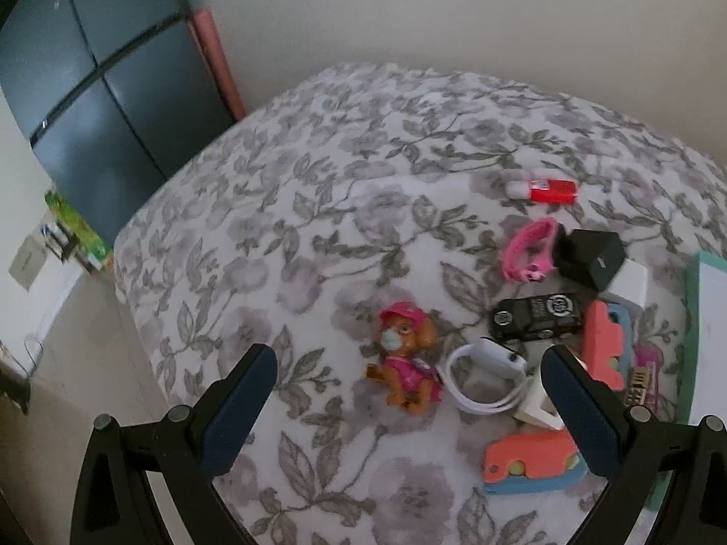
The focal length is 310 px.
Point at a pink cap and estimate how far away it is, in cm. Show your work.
Pixel: (403, 308)
Edge pixels: (383, 309), (426, 317)
Size in the image = √((426 - 383)² + (317 - 309)²) = 44 px
True size ≈ 3.0 cm
Distance = focal length · true size / size in the image = 310 · 3.0 / 44 = 21.1 cm
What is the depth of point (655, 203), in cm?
27.0
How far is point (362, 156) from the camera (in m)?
0.394
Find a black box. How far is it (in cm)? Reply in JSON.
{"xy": [587, 257], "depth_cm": 20.3}
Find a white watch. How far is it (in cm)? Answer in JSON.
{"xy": [491, 356], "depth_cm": 19.0}
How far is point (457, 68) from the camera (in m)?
0.552
